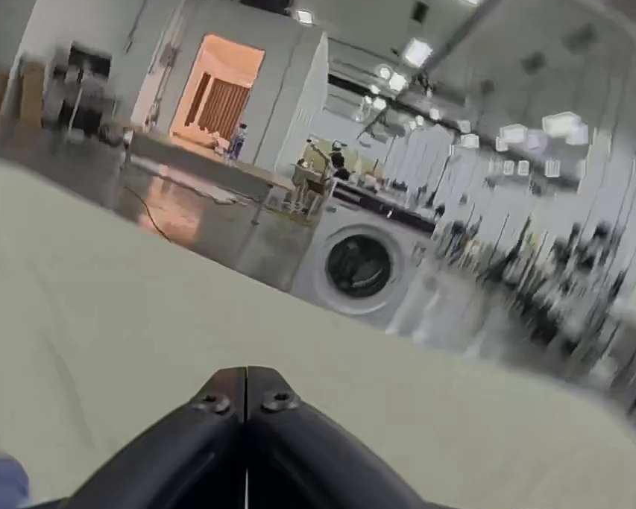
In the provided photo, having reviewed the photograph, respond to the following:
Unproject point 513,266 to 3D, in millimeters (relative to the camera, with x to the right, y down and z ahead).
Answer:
(3982, 345, 8159)

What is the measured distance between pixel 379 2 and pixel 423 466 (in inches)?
367.54

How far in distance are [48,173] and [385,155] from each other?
646.4 cm

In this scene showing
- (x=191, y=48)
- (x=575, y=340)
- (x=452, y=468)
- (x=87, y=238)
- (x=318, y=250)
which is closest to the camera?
(x=452, y=468)

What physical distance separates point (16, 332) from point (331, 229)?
1.84 m

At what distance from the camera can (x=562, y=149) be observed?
8.14m

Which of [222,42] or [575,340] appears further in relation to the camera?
[222,42]

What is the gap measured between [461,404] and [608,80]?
8.54 m

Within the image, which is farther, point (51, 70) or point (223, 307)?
point (51, 70)

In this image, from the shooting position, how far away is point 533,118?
26.630ft

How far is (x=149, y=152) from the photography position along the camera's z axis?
6.347 ft

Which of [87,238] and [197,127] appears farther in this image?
[197,127]

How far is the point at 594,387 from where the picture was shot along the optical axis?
149.75 inches

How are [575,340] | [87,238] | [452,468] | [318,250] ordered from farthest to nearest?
[575,340], [318,250], [87,238], [452,468]

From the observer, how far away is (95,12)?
16.332 feet

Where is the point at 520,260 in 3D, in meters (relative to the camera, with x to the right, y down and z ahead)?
(4.142, 0.234, 8.129)

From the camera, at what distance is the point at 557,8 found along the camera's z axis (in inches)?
238.80

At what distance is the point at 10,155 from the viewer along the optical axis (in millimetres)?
2960

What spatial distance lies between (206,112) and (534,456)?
24.466 feet

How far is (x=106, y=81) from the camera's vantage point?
5365 millimetres

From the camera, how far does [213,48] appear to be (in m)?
6.79

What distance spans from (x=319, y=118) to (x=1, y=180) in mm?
7779

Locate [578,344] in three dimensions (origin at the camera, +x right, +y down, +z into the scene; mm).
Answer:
(3163, 1176, 4542)
